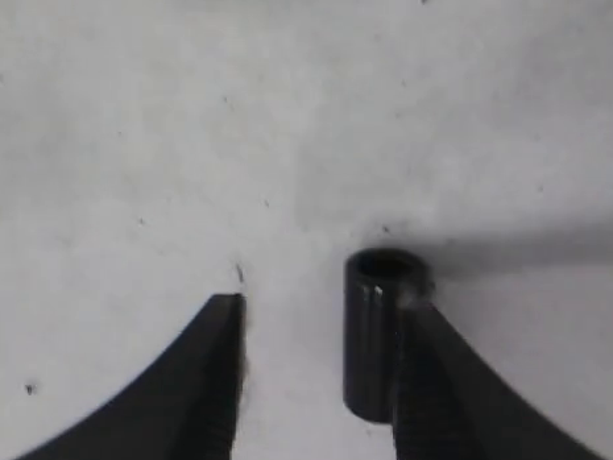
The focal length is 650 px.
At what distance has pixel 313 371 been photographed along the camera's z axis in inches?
6.43

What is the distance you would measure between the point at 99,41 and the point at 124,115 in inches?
0.70

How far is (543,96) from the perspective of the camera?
118 millimetres

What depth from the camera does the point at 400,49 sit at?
12.3cm

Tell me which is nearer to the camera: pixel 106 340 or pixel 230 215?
pixel 230 215

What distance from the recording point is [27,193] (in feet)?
0.57

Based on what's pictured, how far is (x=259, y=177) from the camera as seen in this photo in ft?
0.48

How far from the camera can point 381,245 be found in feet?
0.47

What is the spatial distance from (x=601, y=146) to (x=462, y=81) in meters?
0.03

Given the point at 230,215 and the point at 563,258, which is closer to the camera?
the point at 563,258

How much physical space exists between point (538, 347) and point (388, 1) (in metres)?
0.08

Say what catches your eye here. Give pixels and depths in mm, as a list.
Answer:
- black sleeve (381, 331): 136 mm

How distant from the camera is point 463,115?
124 millimetres

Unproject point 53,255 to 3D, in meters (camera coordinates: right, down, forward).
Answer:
(-0.069, 0.007, 0.180)

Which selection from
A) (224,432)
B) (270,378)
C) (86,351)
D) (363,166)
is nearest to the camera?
(224,432)

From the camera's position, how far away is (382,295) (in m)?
0.13

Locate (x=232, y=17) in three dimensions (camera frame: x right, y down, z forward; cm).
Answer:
(-1.6, -4.5, 13.3)

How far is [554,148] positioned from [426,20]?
0.03 m
